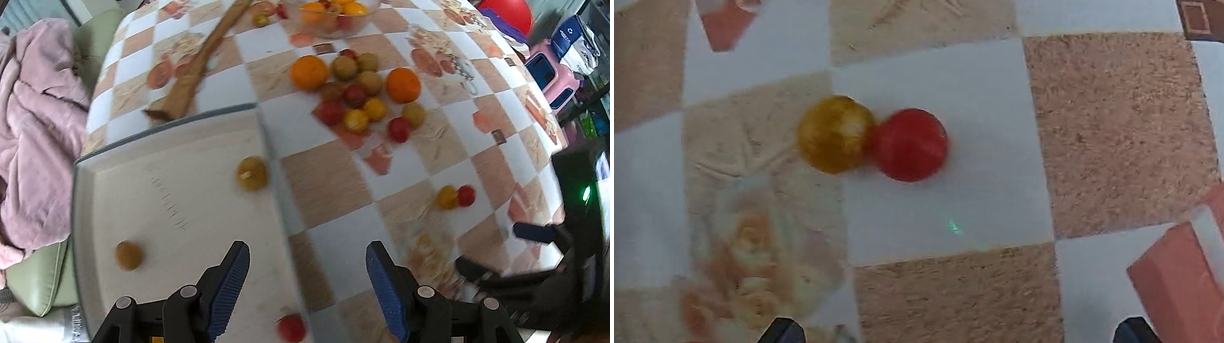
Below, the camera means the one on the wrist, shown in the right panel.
- the red tomato located at column 910, row 143 width (real): 2.1 cm.
- the checkered counter located at column 1118, row 126 z-depth: 12.6 cm.
- the yellow tomato located at column 835, row 133 depth value: 11.3 cm.
